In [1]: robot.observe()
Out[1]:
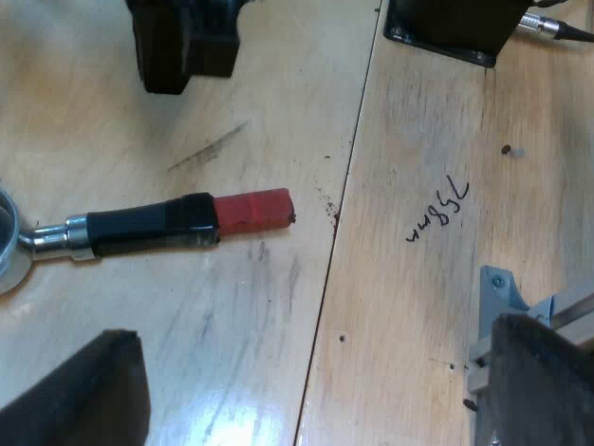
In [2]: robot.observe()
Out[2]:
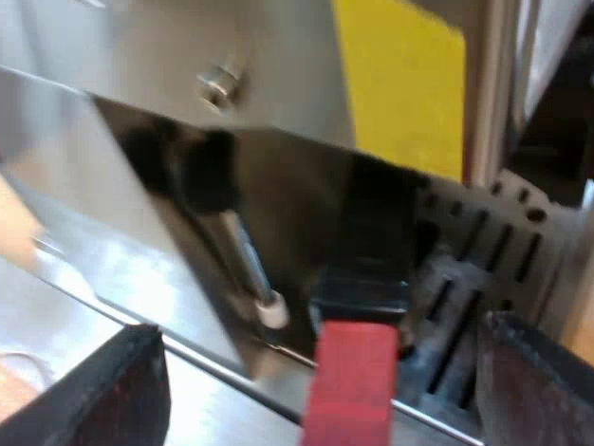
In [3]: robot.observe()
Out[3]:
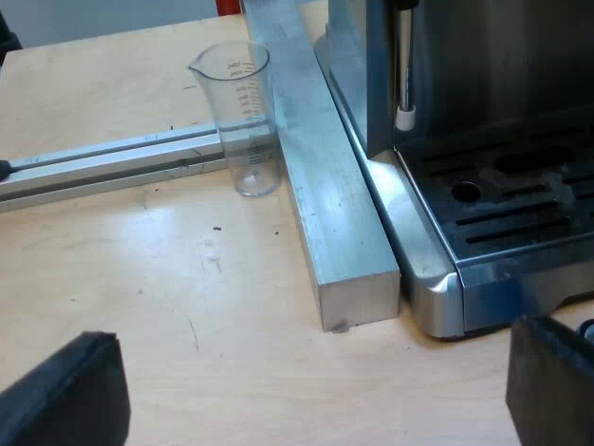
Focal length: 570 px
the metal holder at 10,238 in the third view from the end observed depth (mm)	305
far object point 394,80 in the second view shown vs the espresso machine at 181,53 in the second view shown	espresso machine at 181,53 in the second view shown
